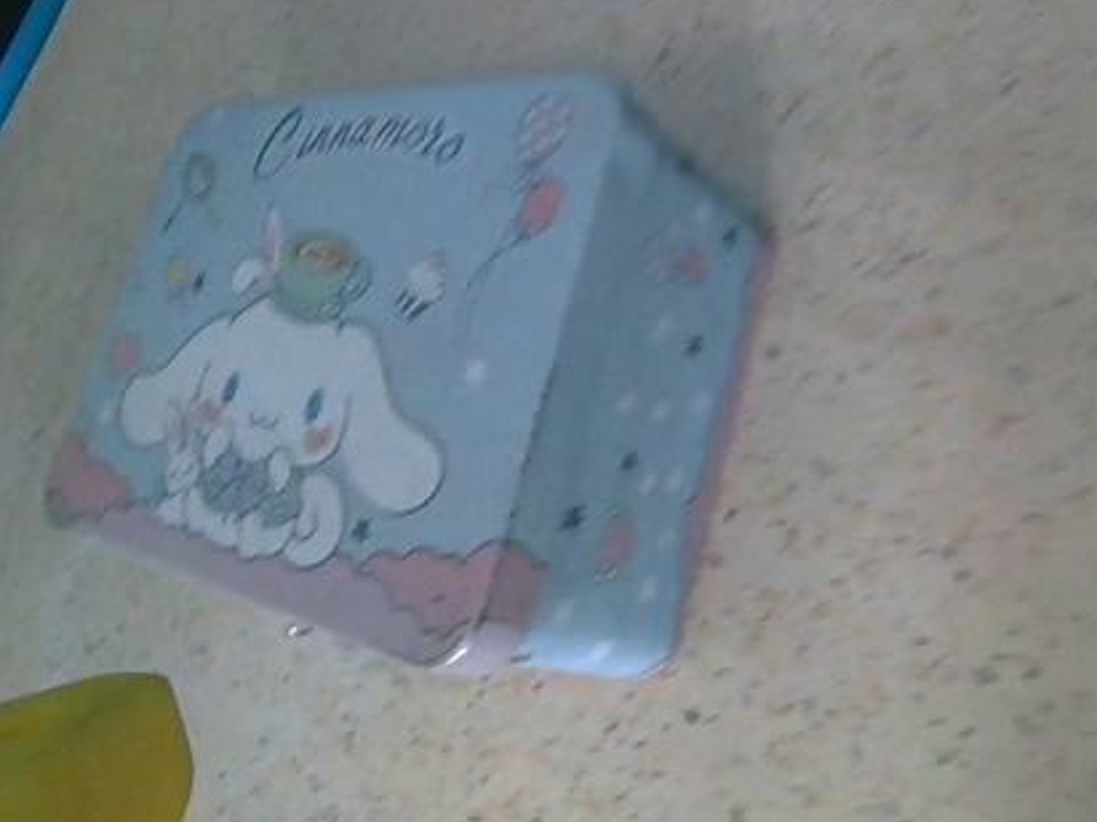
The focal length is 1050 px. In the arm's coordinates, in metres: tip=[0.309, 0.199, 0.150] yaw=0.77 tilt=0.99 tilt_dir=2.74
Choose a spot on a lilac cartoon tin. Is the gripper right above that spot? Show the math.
Lilac cartoon tin: pixel (417, 372)
Where the gripper would land: (1064, 762)
Offset right in the picture ≈ -0.107 m
Offset up in the picture ≈ 0.079 m
Picture right, in the arm's axes = (cos(yaw), sin(yaw)) = (cos(0.77), sin(0.77)) = (0.718, 0.696)
Picture up, in the arm's axes = (-sin(yaw), cos(yaw)) = (-0.696, 0.718)
Move = offset right × picture right + offset up × picture up = -0.107 × (0.718, 0.696) + 0.079 × (-0.696, 0.718) = (-0.132, -0.018) m
Goal = tip + move = (0.309, 0.199) + (-0.132, -0.018) = (0.177, 0.181) m
Distance to move = √((-0.132)² + (-0.018)²) = 0.133 m
Lined up (within 0.02 m)? 0.133 ≥ 0.02, so no
